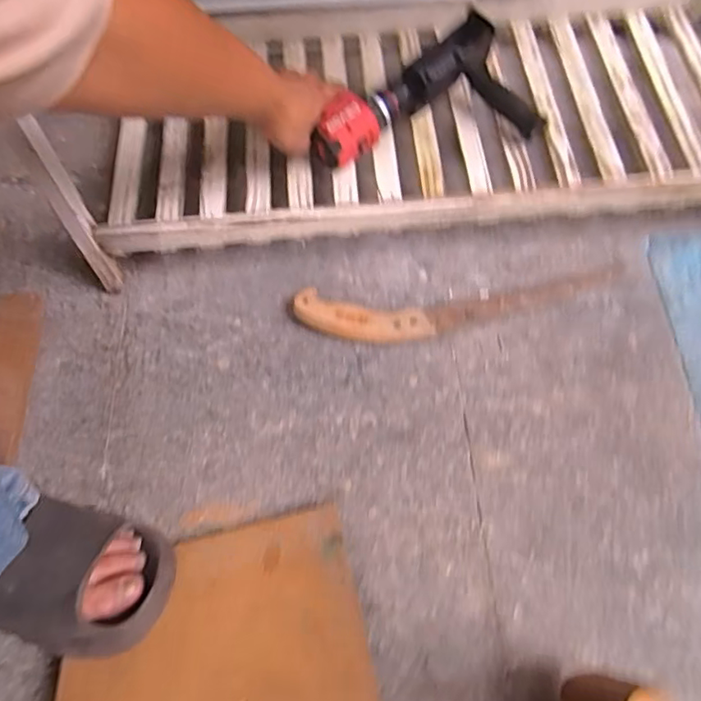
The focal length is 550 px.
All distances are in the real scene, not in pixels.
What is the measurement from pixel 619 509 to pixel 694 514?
0.236 ft

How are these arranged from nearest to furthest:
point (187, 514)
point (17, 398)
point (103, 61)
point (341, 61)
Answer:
1. point (103, 61)
2. point (187, 514)
3. point (17, 398)
4. point (341, 61)

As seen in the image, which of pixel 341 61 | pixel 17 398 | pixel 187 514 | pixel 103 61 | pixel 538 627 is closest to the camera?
pixel 103 61

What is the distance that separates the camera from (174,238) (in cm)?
64.1

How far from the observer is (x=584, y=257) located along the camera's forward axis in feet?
2.279

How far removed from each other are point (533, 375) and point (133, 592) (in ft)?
1.533

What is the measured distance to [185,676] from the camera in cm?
45.9

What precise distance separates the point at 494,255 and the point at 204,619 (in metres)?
0.521

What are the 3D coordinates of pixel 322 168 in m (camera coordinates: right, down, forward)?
(-0.039, -0.248, 0.753)

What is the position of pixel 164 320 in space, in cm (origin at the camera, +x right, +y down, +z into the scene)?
(-23.0, -3.7, 68.4)

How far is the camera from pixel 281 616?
0.483 meters

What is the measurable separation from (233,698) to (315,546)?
0.140 m

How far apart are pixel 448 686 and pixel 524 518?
0.570 ft

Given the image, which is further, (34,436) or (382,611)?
(34,436)

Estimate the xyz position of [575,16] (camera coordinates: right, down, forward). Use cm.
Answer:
(32.0, -47.4, 78.5)

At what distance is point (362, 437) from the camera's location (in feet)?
2.004

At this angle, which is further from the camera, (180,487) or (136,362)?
(136,362)

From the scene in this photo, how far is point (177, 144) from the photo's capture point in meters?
0.711

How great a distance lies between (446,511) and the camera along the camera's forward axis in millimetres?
574

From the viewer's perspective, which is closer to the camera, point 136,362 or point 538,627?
point 538,627

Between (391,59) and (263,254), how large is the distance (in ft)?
1.387

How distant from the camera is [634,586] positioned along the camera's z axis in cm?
53.8

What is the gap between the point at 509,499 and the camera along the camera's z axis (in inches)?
22.72
